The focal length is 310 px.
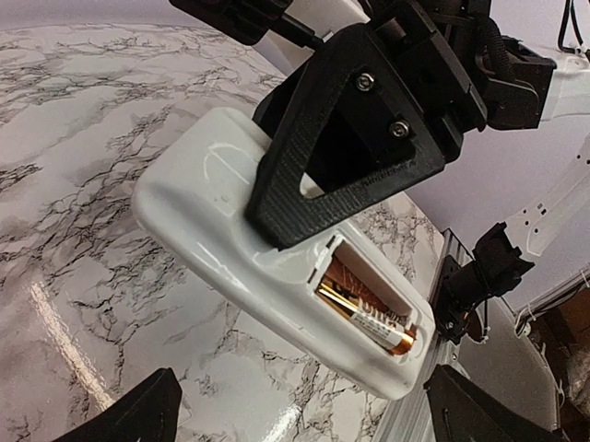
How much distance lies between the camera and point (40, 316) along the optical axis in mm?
154

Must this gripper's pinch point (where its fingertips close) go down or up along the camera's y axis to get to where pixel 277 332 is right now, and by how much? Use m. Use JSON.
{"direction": "up", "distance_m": 0.019}

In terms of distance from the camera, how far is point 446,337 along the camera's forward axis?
0.39 meters

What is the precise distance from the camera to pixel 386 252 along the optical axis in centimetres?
43.7

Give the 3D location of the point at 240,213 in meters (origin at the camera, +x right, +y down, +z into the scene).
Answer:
(-0.016, -0.004, 0.081)

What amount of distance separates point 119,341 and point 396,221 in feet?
1.48

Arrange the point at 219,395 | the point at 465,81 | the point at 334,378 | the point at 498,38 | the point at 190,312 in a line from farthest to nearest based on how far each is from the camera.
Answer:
the point at 334,378 → the point at 190,312 → the point at 219,395 → the point at 498,38 → the point at 465,81

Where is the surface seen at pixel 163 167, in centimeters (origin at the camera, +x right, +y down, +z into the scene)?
(-3.6, -1.6, 7.6)

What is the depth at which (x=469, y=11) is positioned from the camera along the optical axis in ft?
0.45

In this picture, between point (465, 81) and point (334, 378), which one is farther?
point (334, 378)

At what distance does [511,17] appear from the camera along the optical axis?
0.41 m

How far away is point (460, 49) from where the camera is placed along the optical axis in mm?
164

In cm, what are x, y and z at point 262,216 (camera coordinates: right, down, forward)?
(-1.0, -0.3, 7.9)

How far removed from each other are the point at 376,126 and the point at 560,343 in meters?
2.35

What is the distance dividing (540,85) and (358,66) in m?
0.17

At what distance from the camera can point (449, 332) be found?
0.39 m

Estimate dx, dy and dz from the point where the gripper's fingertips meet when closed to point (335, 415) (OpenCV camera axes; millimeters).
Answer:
(29, 111, 144)

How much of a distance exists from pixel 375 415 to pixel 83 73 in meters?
0.52

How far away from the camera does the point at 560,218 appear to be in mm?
302

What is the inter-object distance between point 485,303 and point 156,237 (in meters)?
0.61

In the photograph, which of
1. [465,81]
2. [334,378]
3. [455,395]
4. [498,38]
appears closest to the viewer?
[455,395]

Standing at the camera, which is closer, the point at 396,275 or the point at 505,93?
the point at 396,275

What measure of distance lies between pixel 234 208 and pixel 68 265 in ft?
0.63

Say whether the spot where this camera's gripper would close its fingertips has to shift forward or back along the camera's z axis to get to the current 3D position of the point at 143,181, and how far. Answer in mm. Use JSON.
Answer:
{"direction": "back", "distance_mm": 19}

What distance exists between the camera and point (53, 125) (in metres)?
0.24

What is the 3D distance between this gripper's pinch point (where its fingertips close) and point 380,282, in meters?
0.05

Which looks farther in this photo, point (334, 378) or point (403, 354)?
point (334, 378)
